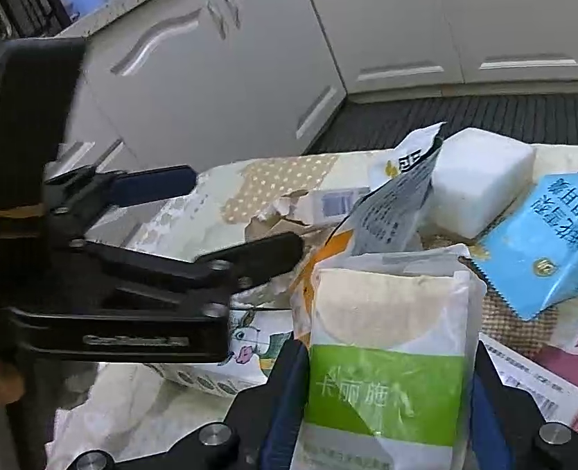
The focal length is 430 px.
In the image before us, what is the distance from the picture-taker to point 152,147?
0.90m

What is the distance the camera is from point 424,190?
7.94 inches

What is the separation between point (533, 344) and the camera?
187mm

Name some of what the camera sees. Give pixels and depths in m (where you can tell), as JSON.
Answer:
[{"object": "blue packet", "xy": [572, 240], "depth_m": 0.184}, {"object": "green band", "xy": [382, 376]}, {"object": "long white label strip", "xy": [534, 387]}, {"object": "white foam block", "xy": [479, 185], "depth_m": 0.226}]

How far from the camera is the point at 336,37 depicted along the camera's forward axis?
4.618 feet

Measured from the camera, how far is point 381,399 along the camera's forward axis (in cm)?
9.9

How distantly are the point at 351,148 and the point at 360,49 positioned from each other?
1.242 ft

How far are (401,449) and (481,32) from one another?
1.38 m

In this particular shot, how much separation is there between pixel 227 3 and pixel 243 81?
22.7 centimetres

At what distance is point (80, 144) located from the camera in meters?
0.75

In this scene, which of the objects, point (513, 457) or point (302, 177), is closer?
point (513, 457)

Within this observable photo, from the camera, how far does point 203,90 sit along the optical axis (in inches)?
39.49

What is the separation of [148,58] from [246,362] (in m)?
0.84

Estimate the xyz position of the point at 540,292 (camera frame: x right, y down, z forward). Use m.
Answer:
(0.115, 0.027, 0.173)

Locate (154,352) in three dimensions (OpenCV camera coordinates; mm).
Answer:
(-43, 36, 126)

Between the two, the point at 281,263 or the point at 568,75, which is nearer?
the point at 281,263

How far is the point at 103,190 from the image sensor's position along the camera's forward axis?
0.737 ft

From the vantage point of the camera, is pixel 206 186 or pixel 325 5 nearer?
pixel 206 186
